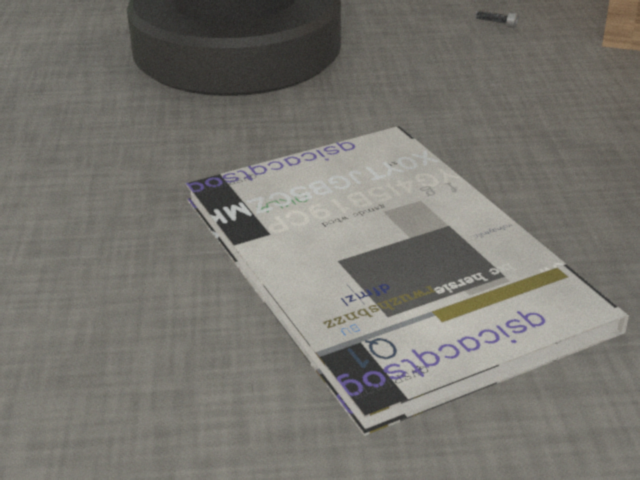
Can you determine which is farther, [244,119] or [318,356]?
[244,119]

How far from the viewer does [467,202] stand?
456 millimetres

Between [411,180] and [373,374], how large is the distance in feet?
0.443

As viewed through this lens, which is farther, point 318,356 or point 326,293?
point 326,293

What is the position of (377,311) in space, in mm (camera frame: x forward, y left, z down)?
(393, -23, 28)

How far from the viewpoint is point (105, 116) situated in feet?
1.797

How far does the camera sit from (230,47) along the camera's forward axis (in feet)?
1.788

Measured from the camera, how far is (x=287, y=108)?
553mm

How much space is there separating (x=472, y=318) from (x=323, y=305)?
0.058 metres

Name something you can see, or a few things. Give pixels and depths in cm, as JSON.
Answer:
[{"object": "book", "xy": [398, 275], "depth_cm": 41.2}]

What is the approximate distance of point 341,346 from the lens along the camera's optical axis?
37.6 centimetres

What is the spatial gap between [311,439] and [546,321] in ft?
0.343

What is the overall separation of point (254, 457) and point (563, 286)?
0.146 metres

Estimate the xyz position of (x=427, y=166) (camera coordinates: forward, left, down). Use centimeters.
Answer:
(48.2, -5.2, -3.5)

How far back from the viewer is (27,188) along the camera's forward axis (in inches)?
19.22

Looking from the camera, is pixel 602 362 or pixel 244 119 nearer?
pixel 602 362

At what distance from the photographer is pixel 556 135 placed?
0.525 m

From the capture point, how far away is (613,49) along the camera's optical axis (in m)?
0.611
